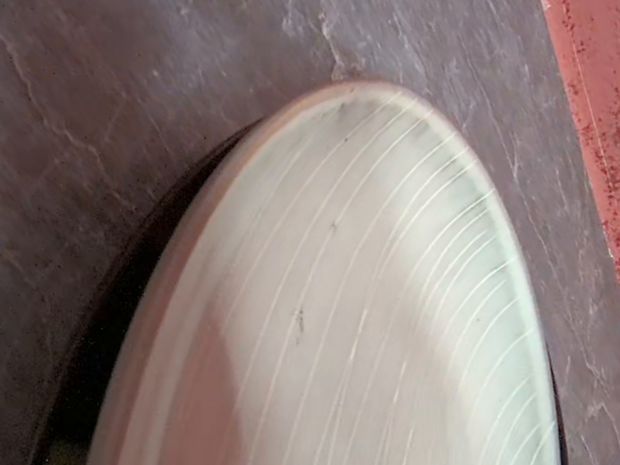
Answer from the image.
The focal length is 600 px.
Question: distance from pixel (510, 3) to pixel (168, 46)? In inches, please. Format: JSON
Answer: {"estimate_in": 9.1}

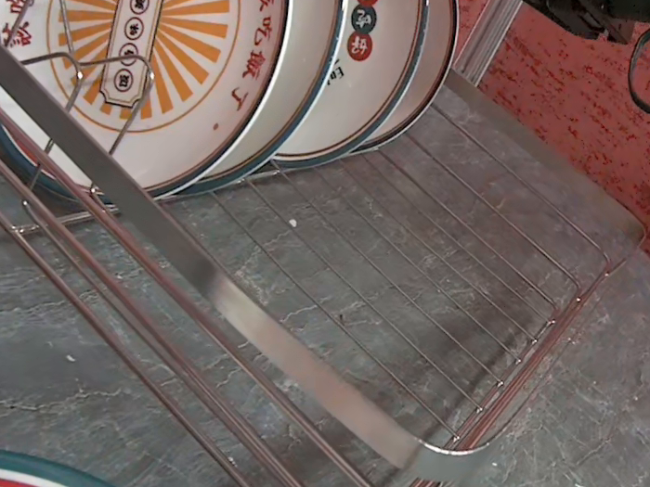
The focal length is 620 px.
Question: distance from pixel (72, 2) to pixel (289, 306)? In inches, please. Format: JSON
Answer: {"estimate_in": 7.4}

